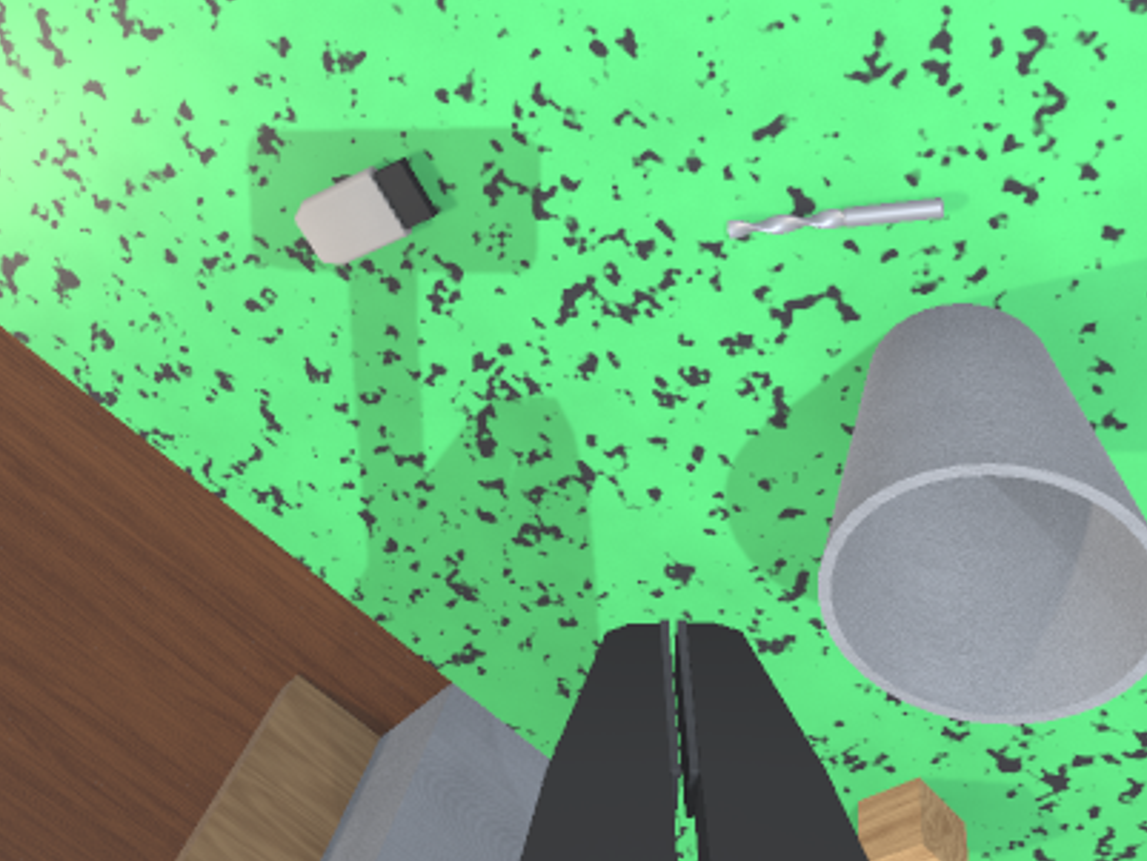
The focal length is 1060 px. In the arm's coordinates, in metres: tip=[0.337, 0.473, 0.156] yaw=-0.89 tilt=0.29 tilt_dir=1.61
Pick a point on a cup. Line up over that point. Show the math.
Cup: pixel (988, 550)
Spot straight below the gripper: (784, 125)
Gap right in the image ≈ 0.067 m
Gap up in the image ≈ -0.106 m
Image right, in the arm's axes = (cos(yaw), sin(yaw)) = (cos(-0.89), sin(-0.89)) = (0.629, -0.777)
Image up, in the arm's axes = (-sin(yaw), cos(yaw)) = (0.777, 0.629)
Move = gap right × image right + gap up × image up = 0.067 × (0.629, -0.777) + (-0.106) × (0.777, 0.629) = (-0.040, -0.119) m
Goal = tip + move = (0.337, 0.473) + (-0.040, -0.119) = (0.297, 0.354) m
Distance to move = √((-0.040)² + (-0.119)²) = 0.126 m
Lined up already (within 0.02 m)? 0.126 ≥ 0.02, so no
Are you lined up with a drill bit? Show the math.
Drill bit: pixel (845, 218)
Spot straight below the gripper: (784, 125)
Gap right in the image ≈ 0.020 m
Gap up in the image ≈ -0.025 m
Image right, in the arm's axes = (cos(yaw), sin(yaw)) = (cos(-0.89), sin(-0.89)) = (0.629, -0.777)
Image up, in the arm's axes = (-sin(yaw), cos(yaw)) = (0.777, 0.629)
Move = gap right × image right + gap up × image up = 0.020 × (0.629, -0.777) + (-0.025) × (0.777, 0.629) = (-0.007, -0.031) m
Goal = tip + move = (0.337, 0.473) + (-0.007, -0.031) = (0.330, 0.442) m
Distance to move = √((-0.007)² + (-0.031)²) = 0.032 m
Lined up (within 0.02 m)? 0.032 ≥ 0.02, so no
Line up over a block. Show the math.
Block: pixel (913, 845)
Spot straight below the gripper: (784, 125)
Gap right in the image ≈ 0.067 m
Gap up in the image ≈ -0.257 m
Image right, in the arm's axes = (cos(yaw), sin(yaw)) = (cos(-0.89), sin(-0.89)) = (0.629, -0.777)
Image up, in the arm's axes = (-sin(yaw), cos(yaw)) = (0.777, 0.629)
Move = gap right × image right + gap up × image up = 0.067 × (0.629, -0.777) + (-0.257) × (0.777, 0.629) = (-0.158, -0.214) m
Goal = tip + move = (0.337, 0.473) + (-0.158, -0.214) = (0.179, 0.259) m
Distance to move = √((-0.158)² + (-0.214)²) = 0.266 m
Lined up already (within 0.02 m)? 0.266 ≥ 0.02, so no
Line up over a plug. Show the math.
Plug: pixel (364, 213)
Spot straight below the gripper: (784, 125)
Gap right in the image ≈ -0.130 m
Gap up in the image ≈ -0.035 m
Image right, in the arm's axes = (cos(yaw), sin(yaw)) = (cos(-0.89), sin(-0.89)) = (0.629, -0.777)
Image up, in the arm's axes = (-sin(yaw), cos(yaw)) = (0.777, 0.629)
Move = gap right × image right + gap up × image up = -0.130 × (0.629, -0.777) + (-0.035) × (0.777, 0.629) = (-0.109, 0.079) m
Goal = tip + move = (0.337, 0.473) + (-0.109, 0.079) = (0.228, 0.552) m
Distance to move = √((-0.109)² + 0.079²) = 0.135 m
Lined up already (within 0.02 m)? 0.135 ≥ 0.02, so no
